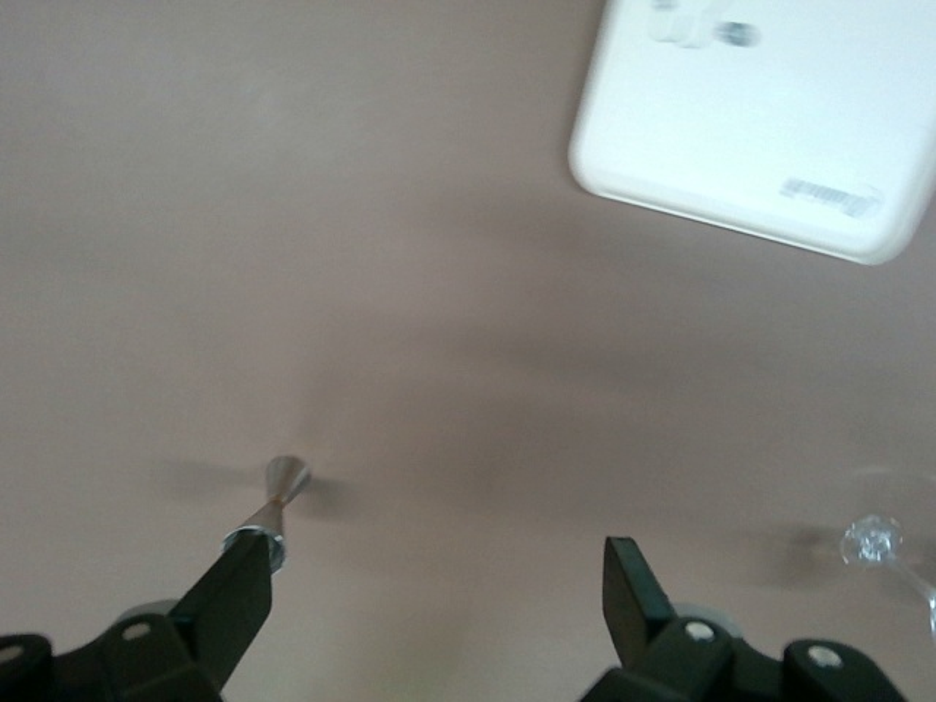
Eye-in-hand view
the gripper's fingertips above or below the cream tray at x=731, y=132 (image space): below
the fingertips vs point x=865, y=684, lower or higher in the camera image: higher
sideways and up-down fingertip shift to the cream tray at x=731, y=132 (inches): right by 8.6, up by 8.6
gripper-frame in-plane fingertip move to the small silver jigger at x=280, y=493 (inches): left by 6.5, down by 3.7
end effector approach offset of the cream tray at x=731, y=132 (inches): 12.3
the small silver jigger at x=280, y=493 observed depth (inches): 20.3
